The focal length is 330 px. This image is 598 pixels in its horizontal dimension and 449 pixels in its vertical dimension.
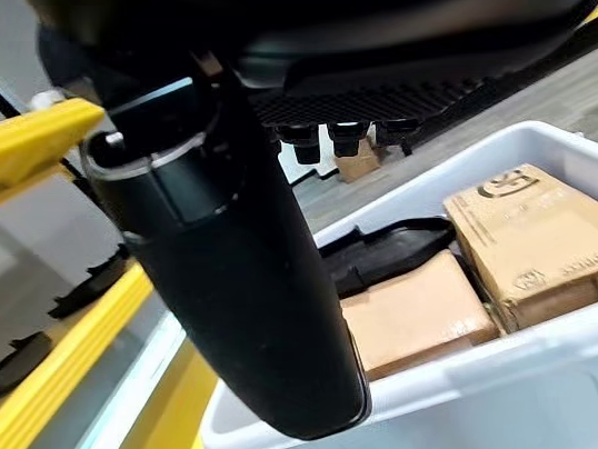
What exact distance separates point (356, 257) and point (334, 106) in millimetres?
372

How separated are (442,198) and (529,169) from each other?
104 millimetres

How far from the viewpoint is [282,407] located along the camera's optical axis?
0.255 feet

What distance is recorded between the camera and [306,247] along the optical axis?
0.230ft

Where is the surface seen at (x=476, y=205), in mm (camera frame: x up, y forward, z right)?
(21, 358, 194)

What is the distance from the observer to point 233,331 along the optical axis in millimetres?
66

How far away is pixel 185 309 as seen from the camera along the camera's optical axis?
0.210ft

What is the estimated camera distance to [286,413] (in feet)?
0.26

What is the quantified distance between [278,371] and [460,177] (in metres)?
0.43

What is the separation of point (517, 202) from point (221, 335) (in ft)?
1.15

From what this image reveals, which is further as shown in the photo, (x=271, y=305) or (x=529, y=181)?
(x=529, y=181)

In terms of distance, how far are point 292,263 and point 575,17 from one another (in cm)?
5.7

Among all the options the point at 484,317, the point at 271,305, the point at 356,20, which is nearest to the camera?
the point at 356,20

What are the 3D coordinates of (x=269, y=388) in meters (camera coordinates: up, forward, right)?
(-0.037, 0.074, -0.007)

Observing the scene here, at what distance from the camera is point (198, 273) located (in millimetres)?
59

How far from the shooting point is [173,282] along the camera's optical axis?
0.06 m

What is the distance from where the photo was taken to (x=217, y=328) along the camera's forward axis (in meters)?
0.07

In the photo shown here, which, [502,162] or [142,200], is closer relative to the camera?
[142,200]

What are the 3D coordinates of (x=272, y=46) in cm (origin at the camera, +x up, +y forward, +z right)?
(2.4, 4.7, -0.3)

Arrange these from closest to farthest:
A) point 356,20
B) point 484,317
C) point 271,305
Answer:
1. point 356,20
2. point 271,305
3. point 484,317

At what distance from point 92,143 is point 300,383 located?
0.207 feet

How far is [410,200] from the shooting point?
1.469ft
